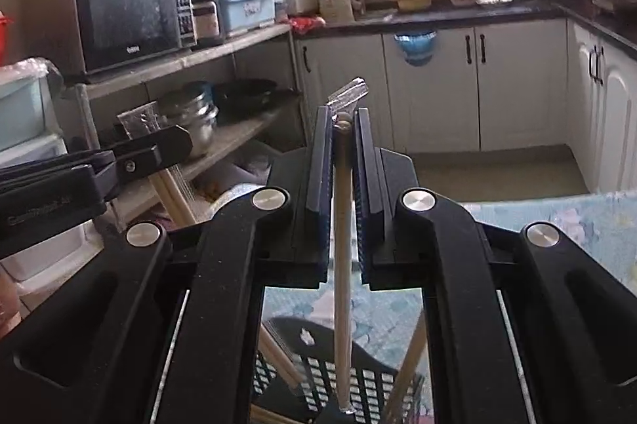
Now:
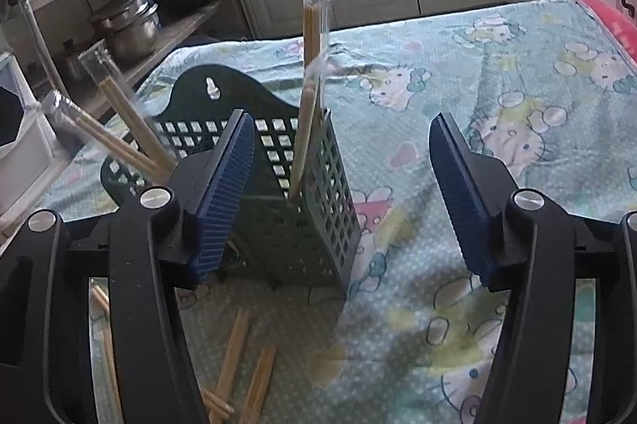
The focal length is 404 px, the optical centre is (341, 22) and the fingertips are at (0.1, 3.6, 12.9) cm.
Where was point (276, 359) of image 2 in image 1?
out of view
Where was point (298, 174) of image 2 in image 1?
out of view
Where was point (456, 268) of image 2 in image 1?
out of view
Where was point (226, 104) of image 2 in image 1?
[320, 350]
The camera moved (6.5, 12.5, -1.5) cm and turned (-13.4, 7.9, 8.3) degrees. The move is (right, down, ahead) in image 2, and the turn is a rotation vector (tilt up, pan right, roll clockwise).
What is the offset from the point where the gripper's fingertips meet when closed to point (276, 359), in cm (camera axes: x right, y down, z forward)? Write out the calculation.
Match in image 1: out of view, so can't triangulate
Estimated depth: about 19.6 cm
Right of the camera: about -4.4 cm
Down from the camera: about 22.5 cm
From the fingertips = (right, down, depth) - fingertips = (-4.4, 22.5, 19.6) - (0.1, 3.6, 12.9) = (-4.5, 18.9, 6.7) cm
Between the fingers? no
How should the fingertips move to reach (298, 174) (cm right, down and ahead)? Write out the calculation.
Match in image 1: out of view, so can't triangulate
Estimated depth: about 20.2 cm
Right of the camera: about -2.3 cm
Down from the camera: about 8.1 cm
From the fingertips = (right, down, depth) - fingertips = (-2.3, 8.1, 20.2) - (0.1, 3.6, 12.9) = (-2.4, 4.5, 7.3) cm
Between the fingers? no
